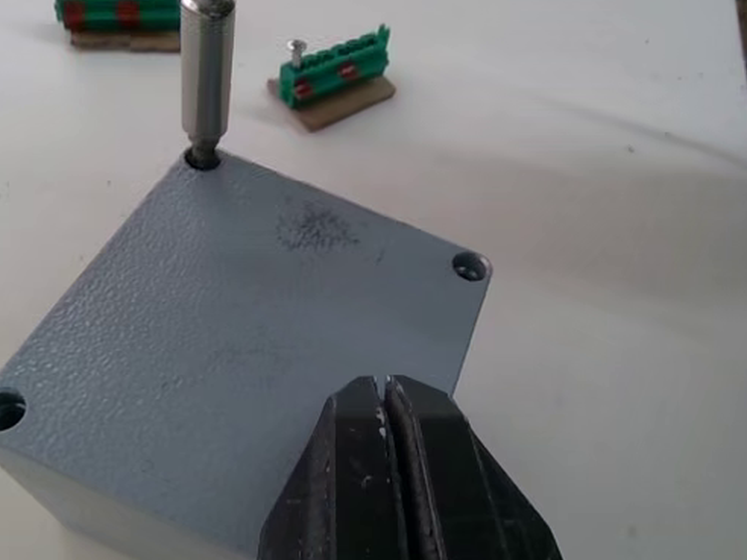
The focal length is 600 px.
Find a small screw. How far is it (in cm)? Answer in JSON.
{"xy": [296, 46], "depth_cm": 20.3}
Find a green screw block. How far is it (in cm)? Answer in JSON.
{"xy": [357, 61], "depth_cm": 21.9}
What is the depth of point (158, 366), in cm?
10.1
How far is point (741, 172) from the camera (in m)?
0.25
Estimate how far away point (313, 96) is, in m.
0.21
